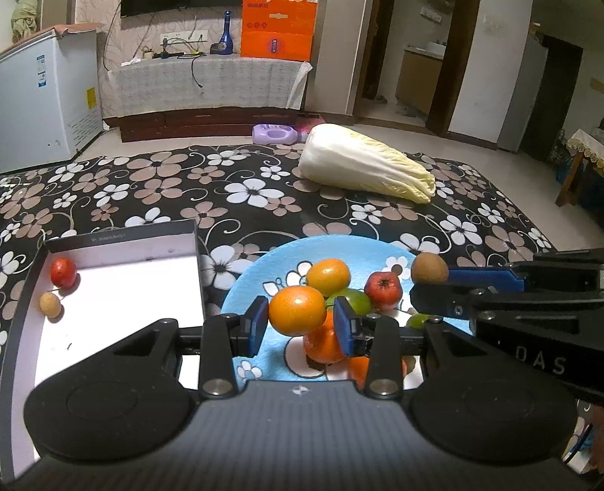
Operator: How long would a straight line from the floral tablecloth at 150,196 to the napa cabbage at 362,166 be?
Robot: 29 cm
Operator: How long would a straight line from the red fruit at 62,272 to the surface at 521,120 be?
Robot: 383 cm
Operator: How long would a straight line from the blue plate at 264,272 to the white box at 125,286 be?
Robot: 14 cm
